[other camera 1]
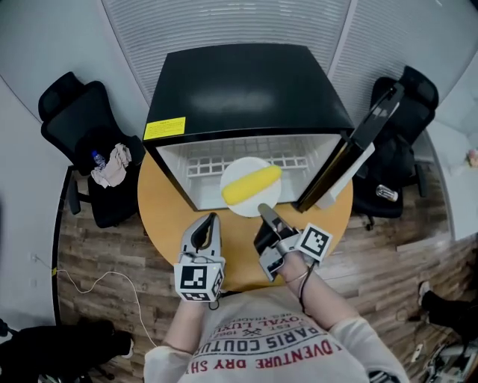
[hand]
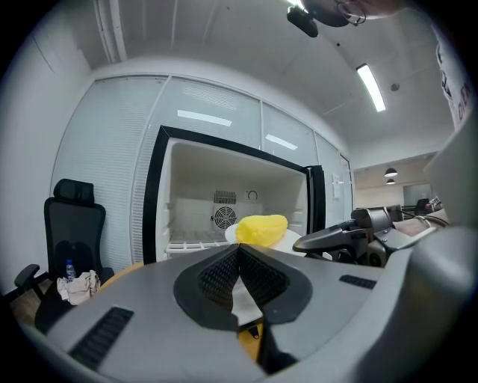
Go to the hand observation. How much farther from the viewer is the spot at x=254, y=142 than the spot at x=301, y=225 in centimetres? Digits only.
76.1

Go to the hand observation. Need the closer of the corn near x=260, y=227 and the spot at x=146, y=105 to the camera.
corn near x=260, y=227

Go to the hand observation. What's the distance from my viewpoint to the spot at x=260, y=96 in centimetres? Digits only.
119.1

